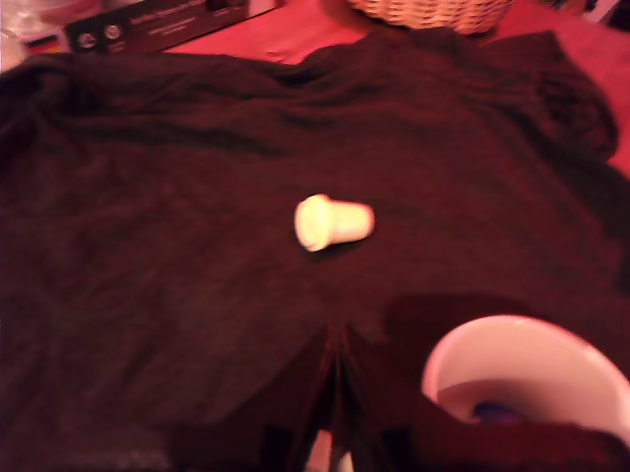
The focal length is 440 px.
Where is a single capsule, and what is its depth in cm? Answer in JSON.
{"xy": [333, 221], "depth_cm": 28.5}
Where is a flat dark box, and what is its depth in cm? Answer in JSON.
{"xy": [157, 25], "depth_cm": 43.5}
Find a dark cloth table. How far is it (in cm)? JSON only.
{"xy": [148, 246], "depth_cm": 29.2}
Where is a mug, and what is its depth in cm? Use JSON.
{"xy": [528, 379], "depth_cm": 20.2}
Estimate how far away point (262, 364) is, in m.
0.24
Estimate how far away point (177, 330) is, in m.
0.25
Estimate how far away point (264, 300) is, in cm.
27.2
